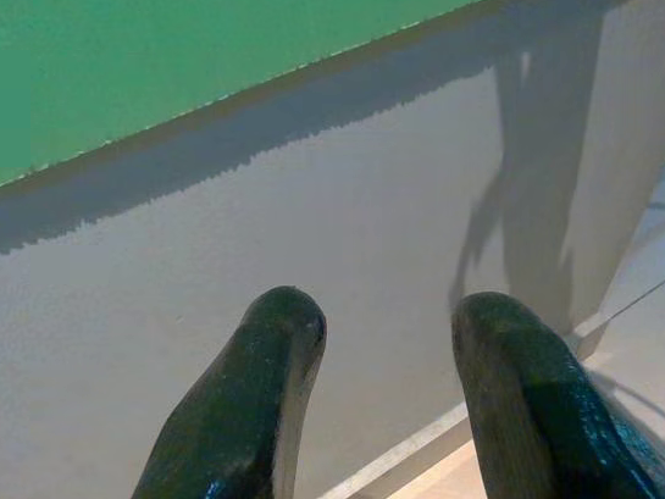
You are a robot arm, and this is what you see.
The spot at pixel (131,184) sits 23.1 centimetres from the camera.
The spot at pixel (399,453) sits 65.9 centimetres from the camera.
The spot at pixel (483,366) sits 8.3 centimetres from the camera.
